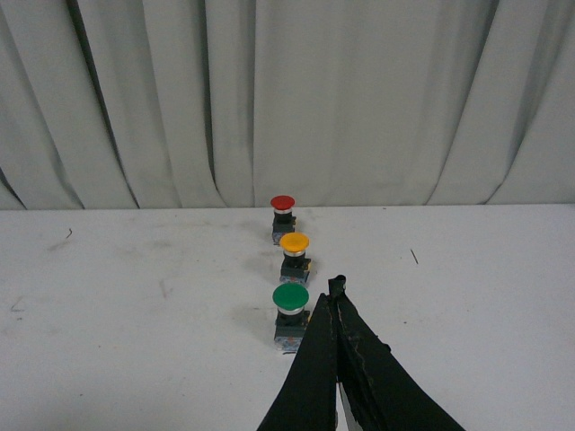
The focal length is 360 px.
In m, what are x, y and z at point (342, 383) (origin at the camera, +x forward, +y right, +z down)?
(0.085, 0.013, 0.039)

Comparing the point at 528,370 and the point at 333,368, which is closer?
the point at 333,368

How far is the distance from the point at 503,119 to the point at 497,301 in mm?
295

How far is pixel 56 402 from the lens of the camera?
35.9 cm

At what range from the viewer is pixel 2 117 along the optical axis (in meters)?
0.58

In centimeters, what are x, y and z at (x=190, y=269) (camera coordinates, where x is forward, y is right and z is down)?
(53.8, -14.8, 7.5)

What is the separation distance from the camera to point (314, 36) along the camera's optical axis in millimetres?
499

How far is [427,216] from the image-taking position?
65.8cm

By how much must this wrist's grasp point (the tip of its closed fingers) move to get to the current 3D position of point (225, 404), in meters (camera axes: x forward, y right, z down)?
(0.253, -0.070, 0.161)

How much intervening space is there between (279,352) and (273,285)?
0.386 ft

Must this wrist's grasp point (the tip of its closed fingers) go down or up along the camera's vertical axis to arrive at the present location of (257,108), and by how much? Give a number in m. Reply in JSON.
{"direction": "up", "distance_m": 0.197}

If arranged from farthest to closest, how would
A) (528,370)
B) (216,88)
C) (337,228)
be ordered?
(337,228), (216,88), (528,370)

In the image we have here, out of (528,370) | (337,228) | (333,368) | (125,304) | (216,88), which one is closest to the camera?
(333,368)

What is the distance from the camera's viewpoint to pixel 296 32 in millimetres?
496

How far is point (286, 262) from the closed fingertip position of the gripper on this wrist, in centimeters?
37.6

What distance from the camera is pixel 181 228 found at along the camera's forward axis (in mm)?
638

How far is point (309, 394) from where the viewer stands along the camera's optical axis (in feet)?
0.21

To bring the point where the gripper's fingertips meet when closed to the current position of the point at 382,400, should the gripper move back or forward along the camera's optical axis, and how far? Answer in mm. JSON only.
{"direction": "back", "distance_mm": 37}

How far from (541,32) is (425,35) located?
0.543 ft

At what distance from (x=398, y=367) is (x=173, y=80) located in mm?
556

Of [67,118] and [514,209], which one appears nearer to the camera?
[67,118]

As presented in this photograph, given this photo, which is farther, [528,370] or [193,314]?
[193,314]

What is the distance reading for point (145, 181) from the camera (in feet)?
2.15

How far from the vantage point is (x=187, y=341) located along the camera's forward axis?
1.380ft

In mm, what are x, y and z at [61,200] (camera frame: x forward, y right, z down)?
(688, -439, -37)

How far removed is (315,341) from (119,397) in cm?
37.0

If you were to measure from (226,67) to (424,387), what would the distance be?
48.7 centimetres
